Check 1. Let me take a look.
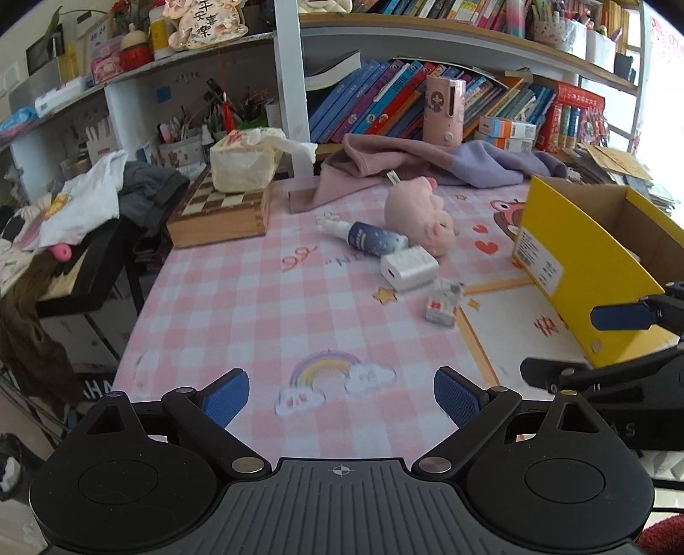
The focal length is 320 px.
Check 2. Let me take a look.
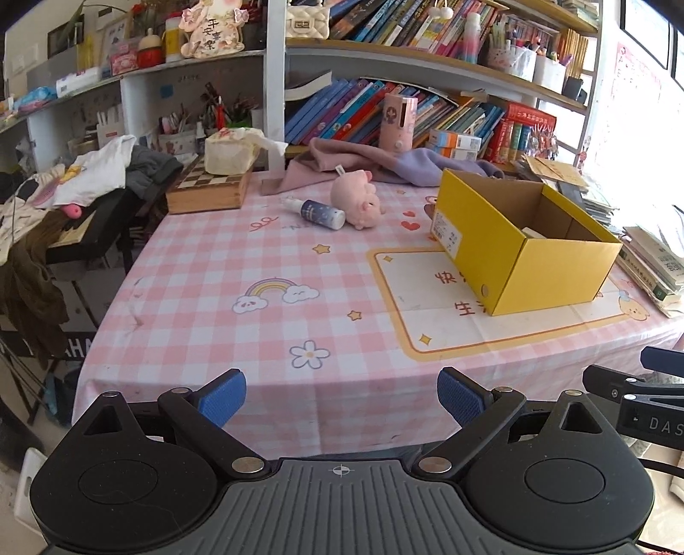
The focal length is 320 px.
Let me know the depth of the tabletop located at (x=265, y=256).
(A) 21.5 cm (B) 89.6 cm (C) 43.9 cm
C

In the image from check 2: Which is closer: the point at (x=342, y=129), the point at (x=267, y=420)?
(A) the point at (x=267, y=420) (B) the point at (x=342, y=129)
A

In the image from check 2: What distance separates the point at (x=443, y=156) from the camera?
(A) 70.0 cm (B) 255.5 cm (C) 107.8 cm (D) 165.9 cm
A

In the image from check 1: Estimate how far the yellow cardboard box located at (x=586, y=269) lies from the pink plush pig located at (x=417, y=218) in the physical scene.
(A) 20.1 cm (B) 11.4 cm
A

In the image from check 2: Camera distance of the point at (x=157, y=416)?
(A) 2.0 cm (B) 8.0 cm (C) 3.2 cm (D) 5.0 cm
B

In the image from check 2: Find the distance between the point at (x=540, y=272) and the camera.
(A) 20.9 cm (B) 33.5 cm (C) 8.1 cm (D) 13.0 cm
B

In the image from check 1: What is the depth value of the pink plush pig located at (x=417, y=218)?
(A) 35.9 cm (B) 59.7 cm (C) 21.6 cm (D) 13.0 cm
A

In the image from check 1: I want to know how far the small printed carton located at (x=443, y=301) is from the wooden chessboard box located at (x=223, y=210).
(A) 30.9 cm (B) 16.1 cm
A

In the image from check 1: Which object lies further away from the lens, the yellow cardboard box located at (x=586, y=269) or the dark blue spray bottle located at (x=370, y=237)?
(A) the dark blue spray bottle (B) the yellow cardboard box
A

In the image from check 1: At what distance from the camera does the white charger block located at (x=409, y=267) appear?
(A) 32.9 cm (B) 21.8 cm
A

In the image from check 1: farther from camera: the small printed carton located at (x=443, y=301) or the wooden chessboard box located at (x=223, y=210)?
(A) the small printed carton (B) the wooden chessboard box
B

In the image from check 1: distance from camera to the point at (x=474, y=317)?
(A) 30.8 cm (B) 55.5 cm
A

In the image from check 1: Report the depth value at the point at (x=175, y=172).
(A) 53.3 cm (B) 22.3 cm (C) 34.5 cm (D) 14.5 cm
A

